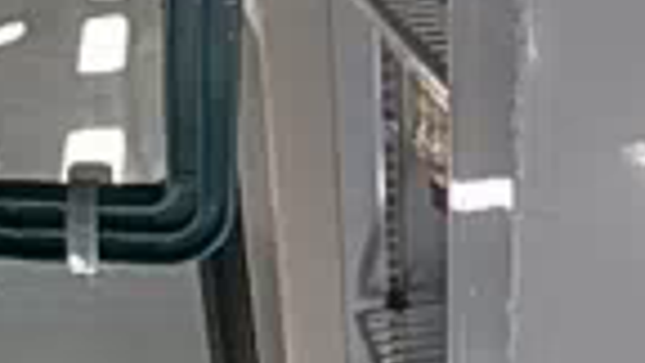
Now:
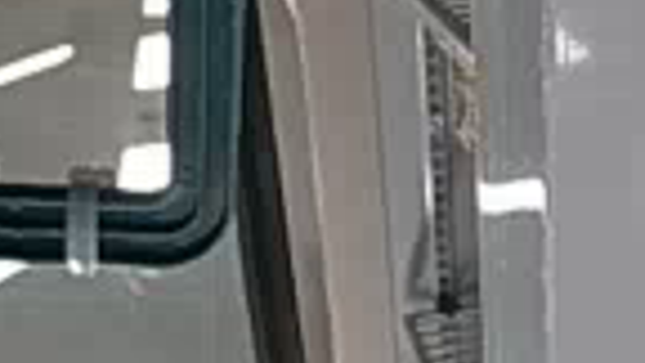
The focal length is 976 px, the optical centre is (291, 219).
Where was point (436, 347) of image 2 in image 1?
[386, 343]
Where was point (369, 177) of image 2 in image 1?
[324, 177]
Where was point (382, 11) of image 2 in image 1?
[341, 18]
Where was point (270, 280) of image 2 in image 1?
[226, 275]
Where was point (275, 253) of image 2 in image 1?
[233, 249]
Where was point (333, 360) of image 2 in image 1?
[285, 354]
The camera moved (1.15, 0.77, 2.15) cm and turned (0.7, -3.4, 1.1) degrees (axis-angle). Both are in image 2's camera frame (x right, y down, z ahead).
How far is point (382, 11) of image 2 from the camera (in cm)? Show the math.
Match in image 1: (341, 18)
Lens distortion: small
Corrected for the turn = (341, 18) rotated by (-0.7, 3.4, -1.1) degrees = (395, 28)
Disparity in y = 28 − 11 = 17 px
Pixels from centre = 28 − 219 = -191 px
Depth = (focal length × move down − pixels from centre × move ahead) ÷ disparity = (976 × 0.77 − (-191) × 2.15) ÷ 17 = (751.52 − (-410.65)) ÷ 17 = 1162.17 ÷ 17 = 68.4 cm
